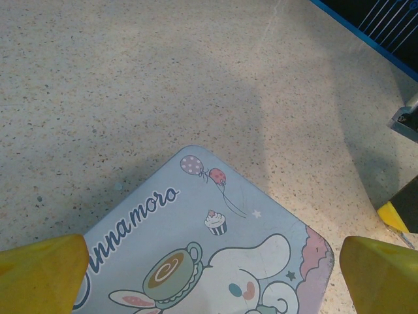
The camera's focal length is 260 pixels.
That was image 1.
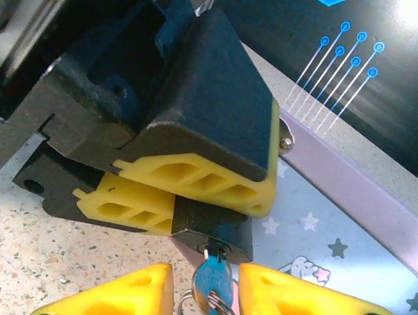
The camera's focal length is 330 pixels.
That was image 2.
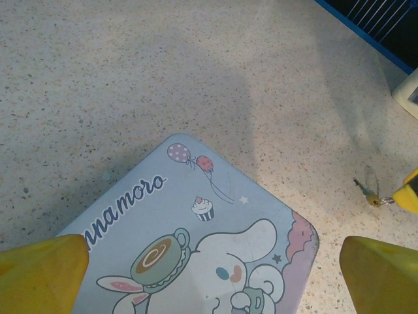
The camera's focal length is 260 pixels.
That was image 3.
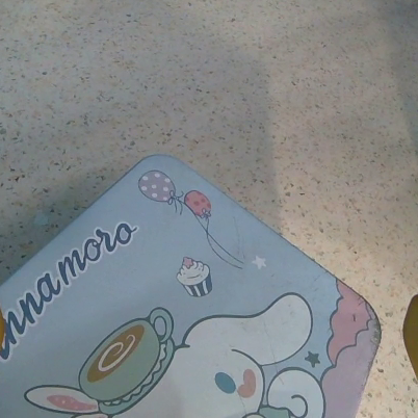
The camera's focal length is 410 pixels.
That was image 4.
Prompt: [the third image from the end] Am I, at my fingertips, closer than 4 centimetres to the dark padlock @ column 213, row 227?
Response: yes

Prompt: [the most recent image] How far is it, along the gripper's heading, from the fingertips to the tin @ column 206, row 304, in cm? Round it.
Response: 5

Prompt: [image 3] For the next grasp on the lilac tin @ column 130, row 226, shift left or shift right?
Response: left

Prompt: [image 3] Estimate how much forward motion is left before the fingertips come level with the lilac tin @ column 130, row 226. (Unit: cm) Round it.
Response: 4

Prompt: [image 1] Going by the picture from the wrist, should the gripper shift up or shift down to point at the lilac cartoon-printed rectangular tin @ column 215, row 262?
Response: down

